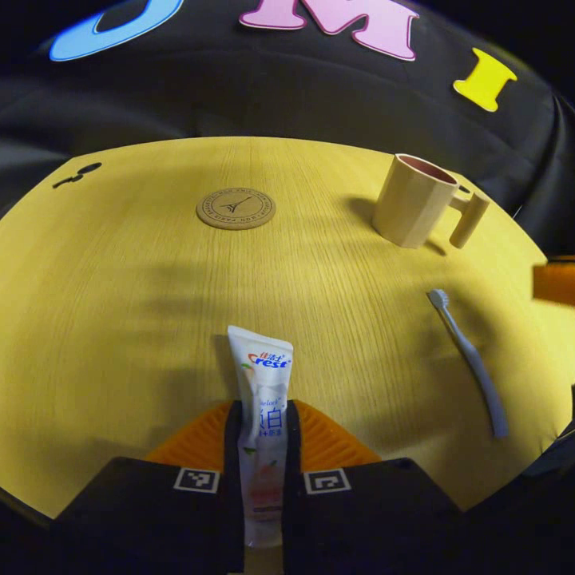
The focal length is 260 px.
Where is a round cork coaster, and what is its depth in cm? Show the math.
Location: (235, 208)
Edge pixels: (196, 209), (275, 209)
Span in the image = 275 - 196 = 79 px
True span: about 9.1 cm
Depth = focal length * true span / span in the image = 260 * 9.1 / 79 = 29.9 cm
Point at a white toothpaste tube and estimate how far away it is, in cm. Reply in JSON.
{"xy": [262, 375], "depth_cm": 13.7}
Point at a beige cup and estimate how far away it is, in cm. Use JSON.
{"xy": [414, 200], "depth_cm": 22.0}
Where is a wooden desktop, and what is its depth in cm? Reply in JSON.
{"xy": [91, 303], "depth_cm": 18.0}
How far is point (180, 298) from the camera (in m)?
0.194
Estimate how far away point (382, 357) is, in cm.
17.4
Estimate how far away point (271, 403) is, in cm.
12.6
